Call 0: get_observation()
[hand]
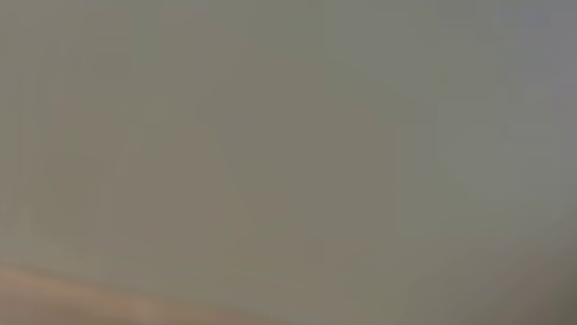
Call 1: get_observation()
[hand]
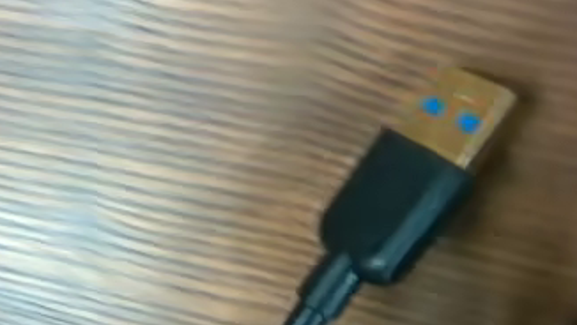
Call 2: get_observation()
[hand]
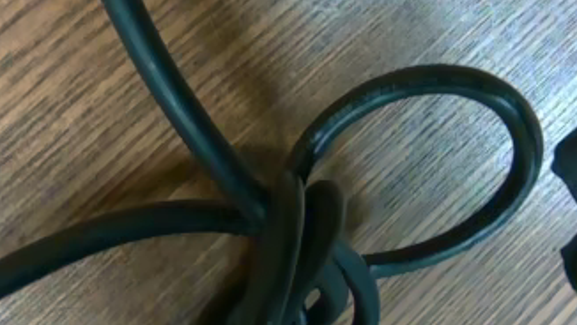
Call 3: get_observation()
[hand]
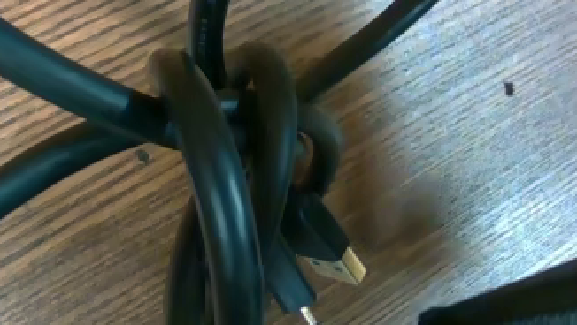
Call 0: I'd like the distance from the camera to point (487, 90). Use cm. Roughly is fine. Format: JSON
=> {"answer_cm": 69}
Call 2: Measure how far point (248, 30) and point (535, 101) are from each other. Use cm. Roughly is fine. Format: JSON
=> {"answer_cm": 8}
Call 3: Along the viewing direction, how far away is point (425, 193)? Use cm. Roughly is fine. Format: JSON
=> {"answer_cm": 17}
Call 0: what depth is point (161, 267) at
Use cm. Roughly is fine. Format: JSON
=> {"answer_cm": 70}
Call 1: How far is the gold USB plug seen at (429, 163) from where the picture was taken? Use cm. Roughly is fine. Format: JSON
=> {"answer_cm": 9}
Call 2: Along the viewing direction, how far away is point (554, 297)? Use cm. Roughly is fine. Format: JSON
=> {"answer_cm": 17}
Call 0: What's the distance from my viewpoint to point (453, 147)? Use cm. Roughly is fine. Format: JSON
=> {"answer_cm": 71}
